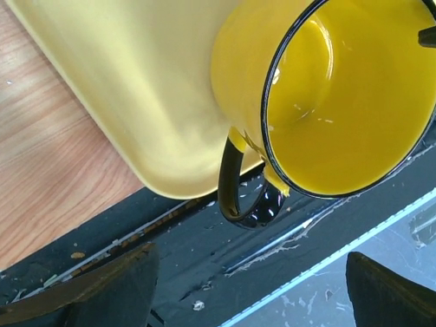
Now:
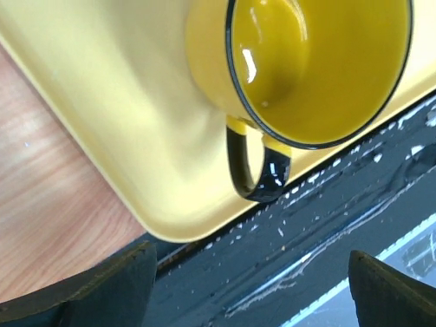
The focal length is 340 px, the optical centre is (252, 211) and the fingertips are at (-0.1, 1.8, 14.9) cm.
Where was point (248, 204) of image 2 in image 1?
[255, 161]
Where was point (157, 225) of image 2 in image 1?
[156, 180]
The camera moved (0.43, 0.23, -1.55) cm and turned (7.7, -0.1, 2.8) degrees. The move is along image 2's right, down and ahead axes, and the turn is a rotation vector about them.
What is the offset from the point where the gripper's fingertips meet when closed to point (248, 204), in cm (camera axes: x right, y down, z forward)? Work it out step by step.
In image 1: (255, 161)
Lens distortion: small
With the camera's turn undone = (255, 161) rotated by (-7.7, 0.1, -2.8) degrees = (254, 207)
Disparity in x = 254 - 248 = 6 px, too small to triangulate
Depth ~ 23.8 cm
Right of the camera = (x - centre x) * depth / focal length = (248 - 252) * 23.8 / 340 = -0.3 cm
Down from the camera = (y - centre y) * depth / focal length = (204 - 211) * 23.8 / 340 = -0.5 cm
Offset = (right, down, depth) - fingertips = (-0.3, -0.5, 23.8) - (-0.1, 1.8, 14.9) = (-0.2, -2.3, 8.9) cm
Would the fingertips close on that exact spot? no
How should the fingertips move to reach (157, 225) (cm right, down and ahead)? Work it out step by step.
In image 1: (156, 180)
Lens distortion: small
With the camera's turn undone = (156, 180) rotated by (-7.7, 0.1, -2.8) degrees = (157, 230)
Disparity in y = 230 - 225 = 5 px, too small to triangulate
Depth ~ 22.0 cm
Right of the camera = (x - centre x) * depth / focal length = (157 - 252) * 22.0 / 340 = -6.1 cm
Down from the camera = (y - centre y) * depth / focal length = (225 - 211) * 22.0 / 340 = 0.9 cm
Offset = (right, down, depth) - fingertips = (-6.1, 0.9, 22.0) - (-0.1, 1.8, 14.9) = (-6.0, -0.9, 7.1) cm
Would the fingertips close on that exact spot? no
